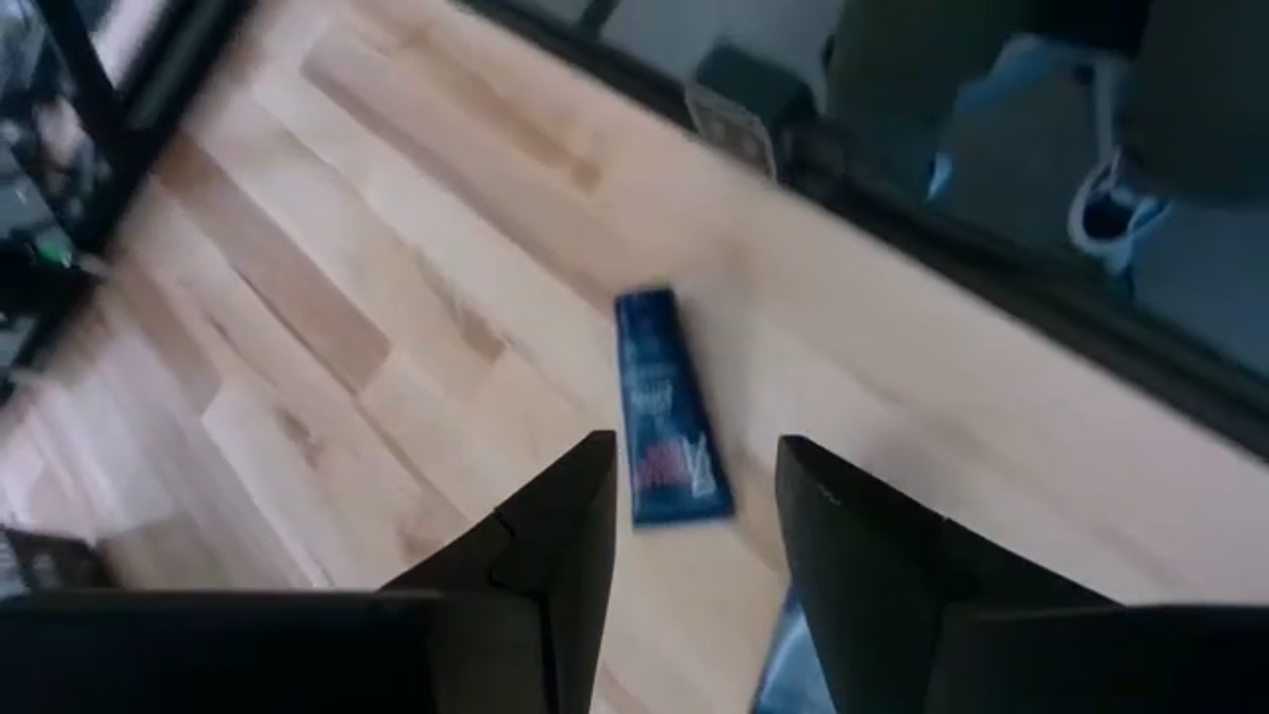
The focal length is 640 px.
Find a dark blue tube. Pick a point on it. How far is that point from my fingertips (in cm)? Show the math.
Where the fingertips would meet: pixel (698, 474), depth ≈ 11.0 cm
Dark blue tube: pixel (665, 405), depth ≈ 27.0 cm
Ahead = object depth - fingertip depth = 27.0 - 11.0 = 16.0 cm
Right of the fingertips ≈ 0.1 cm
Down from the fingertips ≈ -0.1 cm
Total distance = √(ahead² + right² + down²) = √(16.0² + 0.1² + (-0.1)²) = 16.0 cm
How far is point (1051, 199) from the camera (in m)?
0.25
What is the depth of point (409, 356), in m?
0.36
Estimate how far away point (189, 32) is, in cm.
48.1
